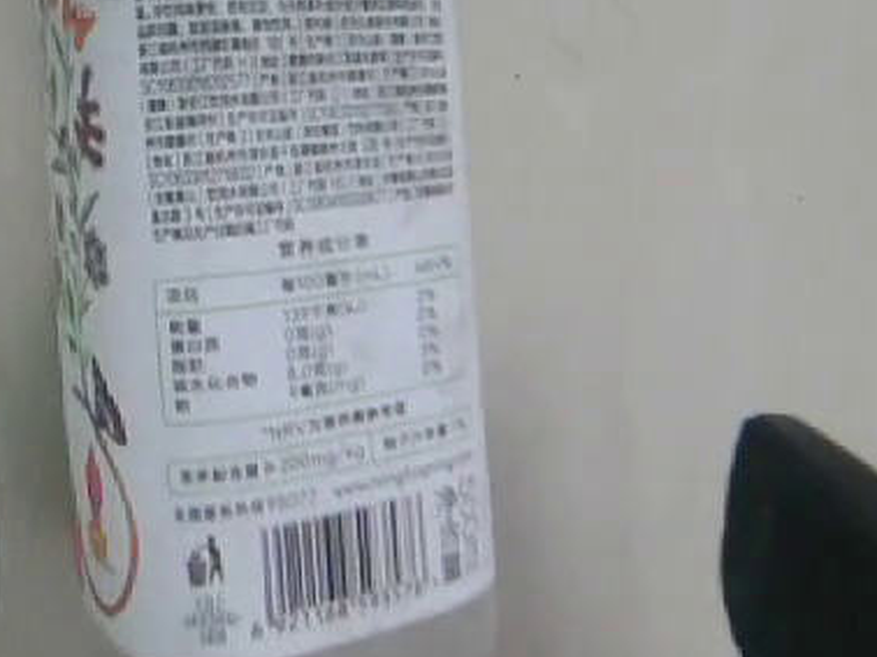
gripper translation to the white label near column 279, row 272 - Left by 9 millimeters, up by 6 millimeters and forward by 38 millimeters
